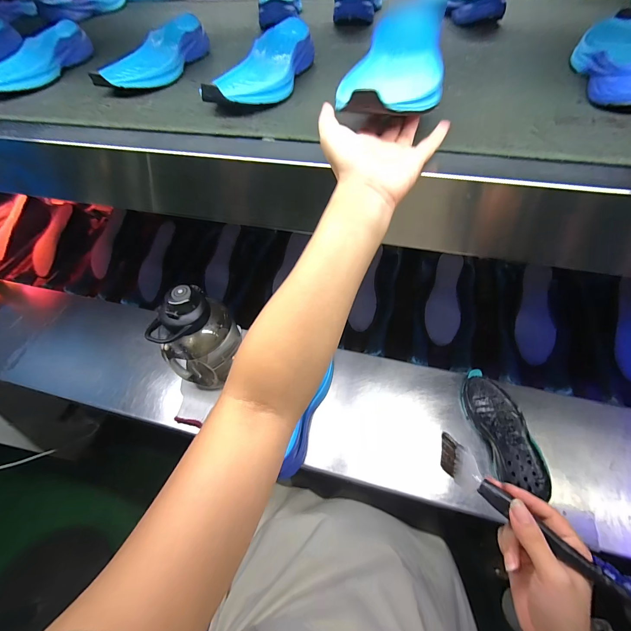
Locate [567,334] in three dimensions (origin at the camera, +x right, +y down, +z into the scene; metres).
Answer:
(0.568, 0.043, 0.686)

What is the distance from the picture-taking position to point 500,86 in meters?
0.412

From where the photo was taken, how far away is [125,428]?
42.50 inches

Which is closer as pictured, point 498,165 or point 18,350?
point 498,165

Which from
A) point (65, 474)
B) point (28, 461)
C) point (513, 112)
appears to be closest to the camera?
point (513, 112)

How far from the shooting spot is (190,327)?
48.2 centimetres

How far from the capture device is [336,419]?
590 millimetres

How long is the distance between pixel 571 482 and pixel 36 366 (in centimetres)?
101.7

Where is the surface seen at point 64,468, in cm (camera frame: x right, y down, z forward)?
(-73.7, 44.9, 92.3)

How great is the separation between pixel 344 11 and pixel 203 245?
23.99 inches

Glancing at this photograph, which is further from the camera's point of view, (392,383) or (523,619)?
(392,383)

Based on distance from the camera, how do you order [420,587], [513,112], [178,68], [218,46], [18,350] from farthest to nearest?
[18,350], [218,46], [178,68], [420,587], [513,112]

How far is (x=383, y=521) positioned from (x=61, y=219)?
108.7 cm

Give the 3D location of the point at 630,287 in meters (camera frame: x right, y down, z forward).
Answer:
(0.673, -0.059, 0.646)

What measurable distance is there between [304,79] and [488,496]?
594 mm

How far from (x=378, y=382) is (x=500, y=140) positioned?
0.431 m

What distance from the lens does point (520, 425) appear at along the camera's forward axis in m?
0.524

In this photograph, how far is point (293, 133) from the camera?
37.2cm

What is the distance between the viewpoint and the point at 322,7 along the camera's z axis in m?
0.708

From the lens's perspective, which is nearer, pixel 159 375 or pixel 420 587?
pixel 420 587

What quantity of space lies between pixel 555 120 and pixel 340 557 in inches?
24.41

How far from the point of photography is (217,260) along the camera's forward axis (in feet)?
2.631

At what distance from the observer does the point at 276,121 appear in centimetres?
39.3
